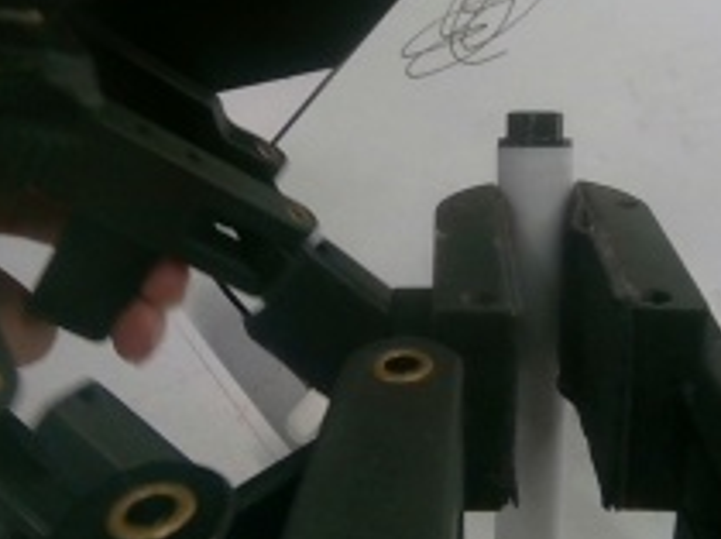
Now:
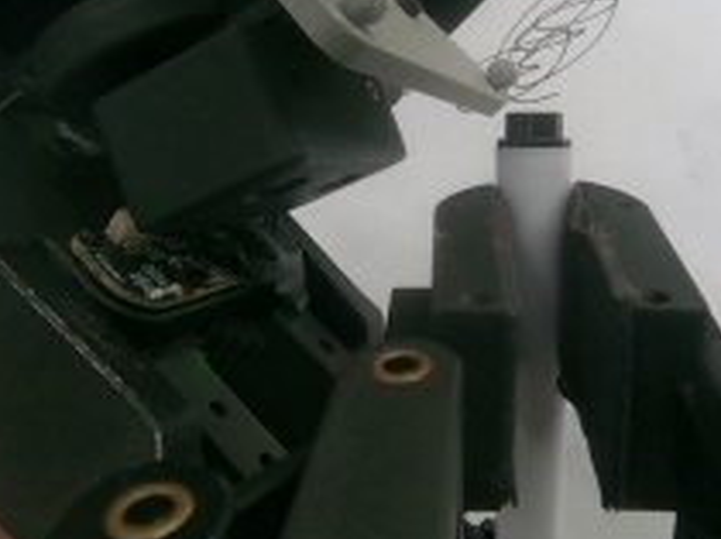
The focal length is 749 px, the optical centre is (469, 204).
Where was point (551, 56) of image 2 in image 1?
[497, 14]
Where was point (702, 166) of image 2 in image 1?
[650, 114]
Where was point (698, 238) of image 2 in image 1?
[649, 187]
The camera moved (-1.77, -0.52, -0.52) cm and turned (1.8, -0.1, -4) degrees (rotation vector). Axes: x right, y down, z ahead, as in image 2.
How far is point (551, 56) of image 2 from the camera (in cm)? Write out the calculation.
Match in image 1: (497, 14)
Lens distortion: small
Corrected for the turn = (497, 14) rotated by (-1.8, 0.1, 4) degrees = (510, 41)
Shift in x = 510 − 551 = -41 px
Pixels from centre = 510 − 469 = 41 px
Depth = (focal length × move right − pixels from centre × move ahead) ÷ shift = (749 × (-1.77) − 41 × (-0.52)) ÷ (-41) = (-1325.73 − (-21.32)) ÷ (-41) = -1304.41 ÷ (-41) = 31.8 cm
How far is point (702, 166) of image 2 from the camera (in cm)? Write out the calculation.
Match in image 1: (650, 114)
Lens distortion: small
Corrected for the turn = (650, 114) rotated by (-1.8, 0.1, 4) degrees = (656, 151)
Shift in x = 656 − 702 = -46 px
Pixels from centre = 656 − 469 = 187 px
Depth = (focal length × move right − pixels from centre × move ahead) ÷ shift = (749 × (-1.77) − 187 × (-0.52)) ÷ (-46) = (-1325.73 − (-97.24)) ÷ (-46) = -1228.49 ÷ (-46) = 26.7 cm
